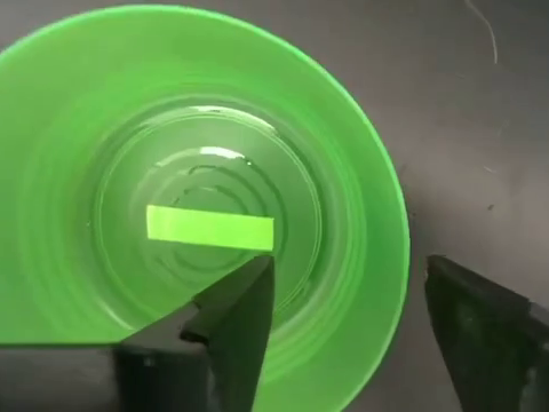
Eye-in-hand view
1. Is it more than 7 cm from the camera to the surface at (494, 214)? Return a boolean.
True
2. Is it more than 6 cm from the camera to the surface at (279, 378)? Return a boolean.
True
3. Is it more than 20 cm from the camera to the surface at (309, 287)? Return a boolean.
False
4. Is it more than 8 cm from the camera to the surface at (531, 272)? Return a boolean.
True
